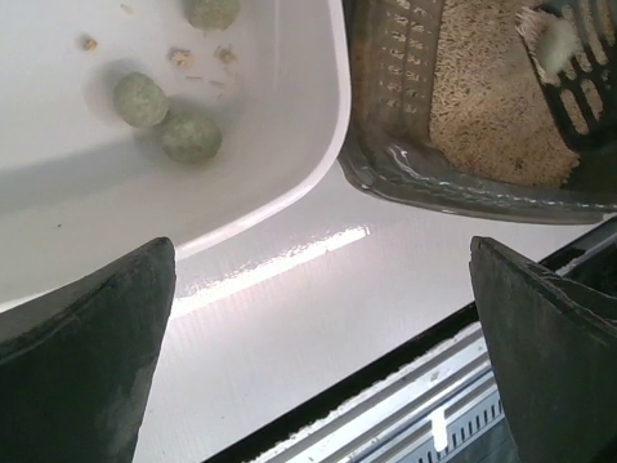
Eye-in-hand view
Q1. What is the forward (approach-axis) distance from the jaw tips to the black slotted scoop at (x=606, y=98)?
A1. 7.3in

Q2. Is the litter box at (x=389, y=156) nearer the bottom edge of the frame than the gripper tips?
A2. No

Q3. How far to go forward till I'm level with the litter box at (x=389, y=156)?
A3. 4.9in

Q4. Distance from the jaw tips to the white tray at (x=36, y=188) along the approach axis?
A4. 3.7in

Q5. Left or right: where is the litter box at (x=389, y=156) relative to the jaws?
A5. Right

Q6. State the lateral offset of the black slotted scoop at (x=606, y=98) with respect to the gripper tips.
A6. Right: 7.7in

